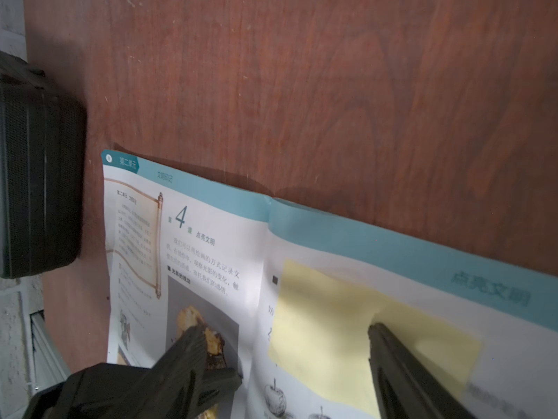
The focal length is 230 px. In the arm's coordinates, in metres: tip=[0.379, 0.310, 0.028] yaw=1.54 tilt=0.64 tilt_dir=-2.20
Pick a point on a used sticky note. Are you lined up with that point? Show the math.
Used sticky note: pixel (325, 318)
Going straight down, the gripper lands at: (314, 315)
Error right in the picture: about 0.006 m
Error up in the picture: about 0.000 m
Picture right, in the arm's axes = (cos(yaw), sin(yaw)) = (cos(1.54), sin(1.54)) = (0.031, 1.000)
Picture up, in the arm's axes = (-sin(yaw), cos(yaw)) = (-1.000, 0.031)
Move = error right * picture right + error up * picture up = 0.006 * (0.031, 1.000) + 0.000 * (-1.000, 0.031) = (0.000, 0.006) m
Target = tip + move = (0.379, 0.310) + (0.000, 0.006) = (0.379, 0.316) m
Distance to move = sqrt(0.000^2 + 0.006^2) = 0.006 m
Lined up (within 0.02 m)? 0.006 < 0.02, so yes
